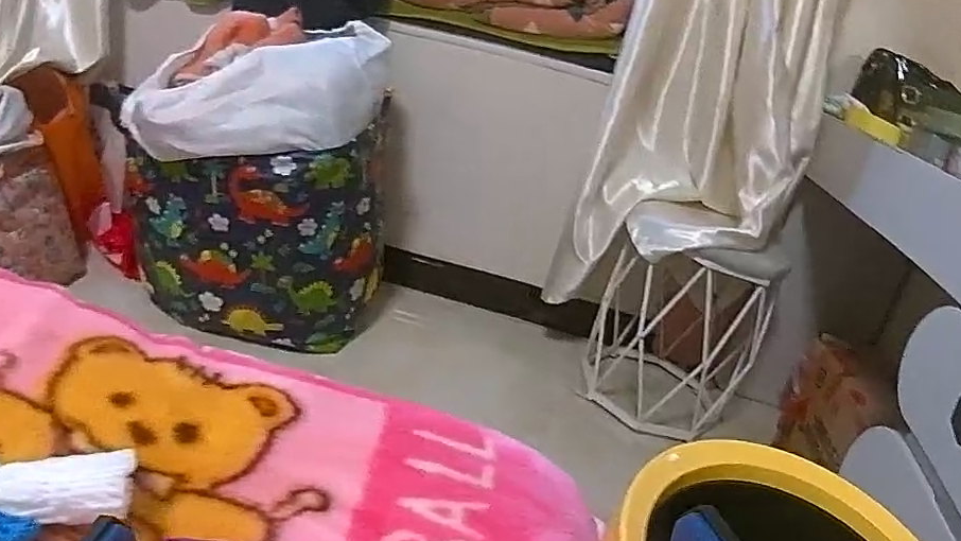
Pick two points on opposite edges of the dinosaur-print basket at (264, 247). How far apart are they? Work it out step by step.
Actual size ~ 50.7 cm
Edge pixels: (134, 218), (383, 225)
Size in pixels = sqrt((383 - 134)**2 + (225 - 218)**2) = 249 px
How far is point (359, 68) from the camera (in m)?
1.117
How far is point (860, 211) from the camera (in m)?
0.915
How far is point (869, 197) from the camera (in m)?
0.887
